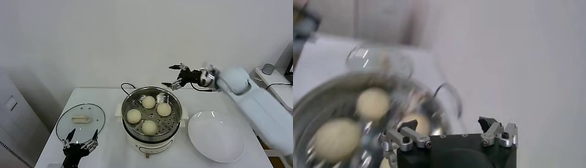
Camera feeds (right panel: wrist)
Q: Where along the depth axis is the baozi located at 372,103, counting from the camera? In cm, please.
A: 36.4
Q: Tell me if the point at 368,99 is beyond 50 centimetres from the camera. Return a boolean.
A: false
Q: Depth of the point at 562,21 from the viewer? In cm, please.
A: 34.9
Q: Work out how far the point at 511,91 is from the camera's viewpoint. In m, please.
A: 0.453
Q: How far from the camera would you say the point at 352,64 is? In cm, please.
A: 62.5
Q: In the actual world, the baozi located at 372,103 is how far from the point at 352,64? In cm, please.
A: 35.5
